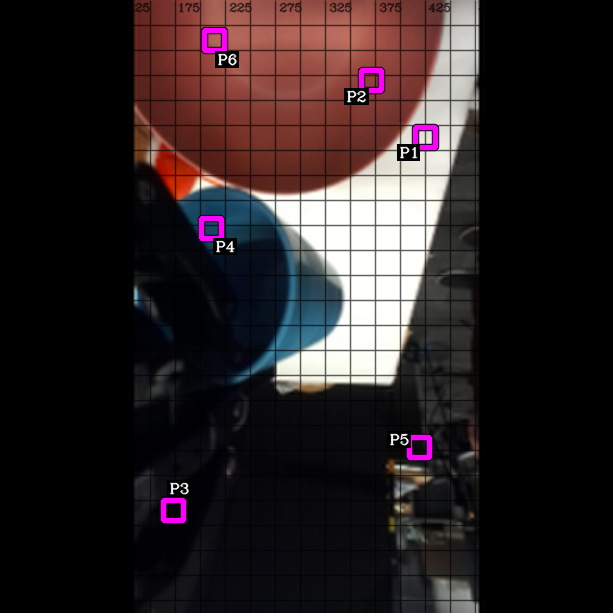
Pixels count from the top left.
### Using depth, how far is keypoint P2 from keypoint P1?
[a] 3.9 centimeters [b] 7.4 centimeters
[b]

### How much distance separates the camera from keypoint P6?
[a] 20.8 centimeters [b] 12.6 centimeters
[a]

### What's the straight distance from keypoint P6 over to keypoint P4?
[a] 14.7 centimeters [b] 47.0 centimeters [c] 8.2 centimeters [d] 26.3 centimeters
[a]

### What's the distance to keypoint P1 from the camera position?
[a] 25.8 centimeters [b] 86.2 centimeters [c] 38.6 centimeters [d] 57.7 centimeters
[a]

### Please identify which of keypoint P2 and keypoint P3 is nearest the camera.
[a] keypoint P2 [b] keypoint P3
[b]

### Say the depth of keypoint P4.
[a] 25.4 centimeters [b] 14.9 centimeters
[b]

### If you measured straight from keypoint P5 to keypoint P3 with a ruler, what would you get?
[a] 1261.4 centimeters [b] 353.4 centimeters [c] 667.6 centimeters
[b]

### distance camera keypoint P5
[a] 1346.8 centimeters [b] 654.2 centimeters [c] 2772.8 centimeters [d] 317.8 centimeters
[d]

